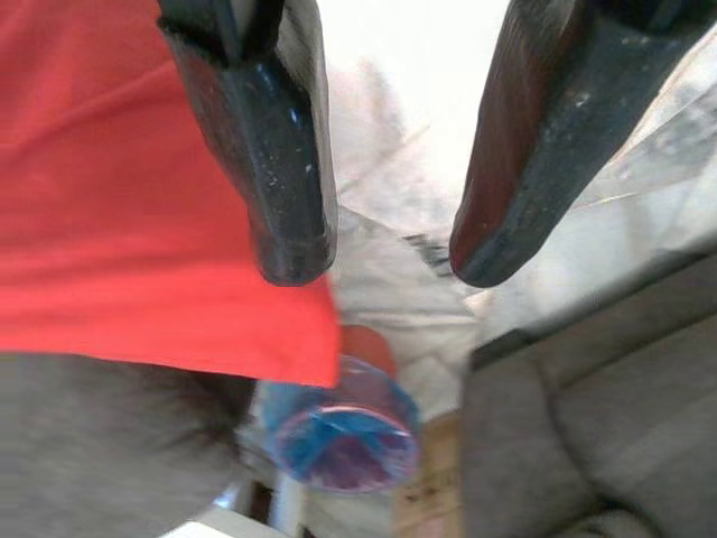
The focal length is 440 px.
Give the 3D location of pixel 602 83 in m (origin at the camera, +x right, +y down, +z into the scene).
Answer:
(0.029, -0.023, 0.052)

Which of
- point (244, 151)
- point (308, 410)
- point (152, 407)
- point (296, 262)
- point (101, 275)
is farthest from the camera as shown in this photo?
point (308, 410)

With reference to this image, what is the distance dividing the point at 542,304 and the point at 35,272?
34.80 inches

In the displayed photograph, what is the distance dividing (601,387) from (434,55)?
618 mm

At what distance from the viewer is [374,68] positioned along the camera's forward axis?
27.60 inches

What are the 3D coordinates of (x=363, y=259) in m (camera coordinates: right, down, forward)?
(0.006, -0.032, 0.897)

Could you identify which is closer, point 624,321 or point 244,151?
point 244,151

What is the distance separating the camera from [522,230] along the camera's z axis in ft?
0.24

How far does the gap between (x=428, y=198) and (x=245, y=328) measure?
52.4 centimetres

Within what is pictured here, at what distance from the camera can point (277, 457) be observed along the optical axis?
837 millimetres

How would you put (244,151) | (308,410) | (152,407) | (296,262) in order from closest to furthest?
(244,151)
(296,262)
(152,407)
(308,410)

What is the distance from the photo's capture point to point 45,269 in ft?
1.01

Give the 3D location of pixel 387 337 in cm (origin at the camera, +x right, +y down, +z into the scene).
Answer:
(6.0, 14.3, 100.7)

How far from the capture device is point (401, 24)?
2.180 ft

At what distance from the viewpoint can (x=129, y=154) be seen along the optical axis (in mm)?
353

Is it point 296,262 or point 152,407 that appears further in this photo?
point 152,407

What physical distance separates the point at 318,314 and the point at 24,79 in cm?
29.6

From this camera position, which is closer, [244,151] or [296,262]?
[244,151]

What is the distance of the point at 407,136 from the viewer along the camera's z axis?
0.76m

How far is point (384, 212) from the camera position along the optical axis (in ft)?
2.75

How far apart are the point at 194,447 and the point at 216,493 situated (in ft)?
0.19

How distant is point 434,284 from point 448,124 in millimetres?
325

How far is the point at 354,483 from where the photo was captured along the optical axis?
2.948 ft
